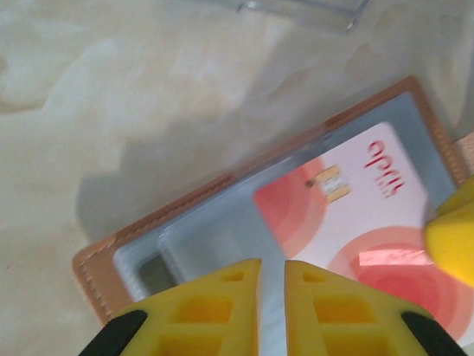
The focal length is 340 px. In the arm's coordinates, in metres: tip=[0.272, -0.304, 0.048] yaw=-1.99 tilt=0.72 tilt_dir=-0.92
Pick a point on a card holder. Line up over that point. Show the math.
Card holder: at (215, 236)
Where the gripper would land: (236, 259)
Offset right in the picture ≈ -0.011 m
Offset up in the picture ≈ 0.009 m
Picture right, in the arm's axes = (cos(yaw), sin(yaw)) = (cos(-1.99), sin(-1.99)) = (-0.407, -0.913)
Picture up, in the arm's axes = (-sin(yaw), cos(yaw)) = (0.913, -0.407)
Move = offset right × picture right + offset up × picture up = -0.011 × (-0.407, -0.913) + 0.009 × (0.913, -0.407) = (0.013, 0.006) m
Target = tip + move = (0.272, -0.304) + (0.013, 0.006) = (0.285, -0.298) m
Length of the move = √(0.013² + 0.006²) = 0.014 m
Lined up already (within 0.02 m)? 0.014 < 0.02, so yes
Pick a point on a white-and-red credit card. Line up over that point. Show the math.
White-and-red credit card: at (381, 227)
Where the gripper would land: (236, 259)
Offset right in the picture ≈ 0.044 m
Offset up in the picture ≈ 0.013 m
Picture right, in the arm's axes = (cos(yaw), sin(yaw)) = (cos(-1.99), sin(-1.99)) = (-0.407, -0.913)
Picture up, in the arm's axes = (-sin(yaw), cos(yaw)) = (0.913, -0.407)
Move = offset right × picture right + offset up × picture up = 0.044 × (-0.407, -0.913) + 0.013 × (0.913, -0.407) = (-0.006, -0.045) m
Target = tip + move = (0.272, -0.304) + (-0.006, -0.045) = (0.266, -0.349) m
Length of the move = √((-0.006)² + (-0.045)²) = 0.045 m
Lined up already (within 0.02 m)? 0.045 ≥ 0.02, so no
